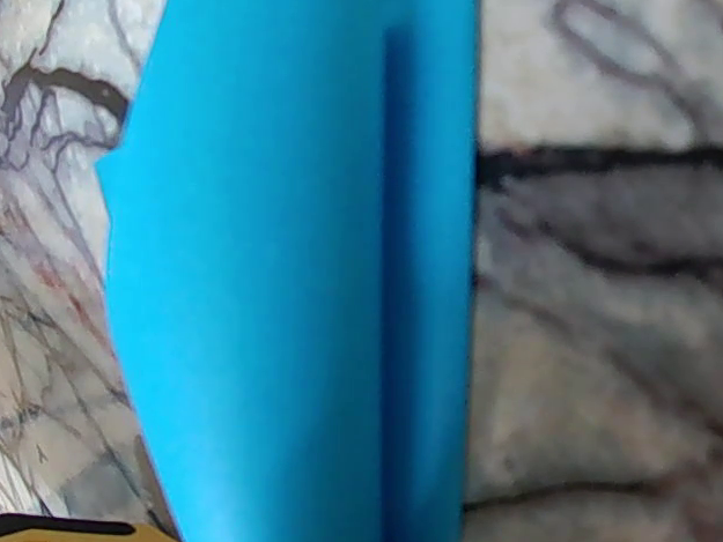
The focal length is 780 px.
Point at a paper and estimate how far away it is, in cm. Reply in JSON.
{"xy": [289, 171], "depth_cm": 7.0}
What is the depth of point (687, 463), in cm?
6.6
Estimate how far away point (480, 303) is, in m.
0.078
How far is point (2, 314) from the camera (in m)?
0.191
